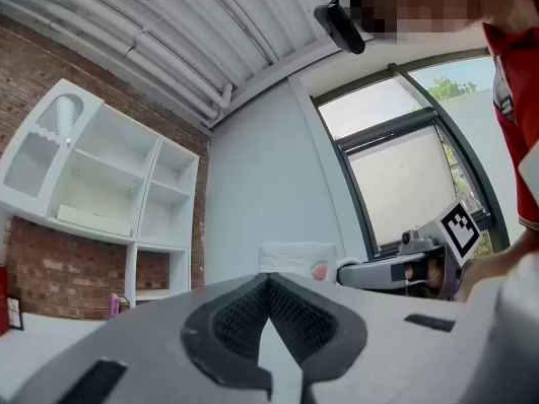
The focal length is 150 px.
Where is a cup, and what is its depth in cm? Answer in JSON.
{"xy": [294, 258], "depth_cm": 16.1}
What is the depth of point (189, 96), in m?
1.152
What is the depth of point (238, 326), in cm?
6.4
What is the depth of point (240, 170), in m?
1.253
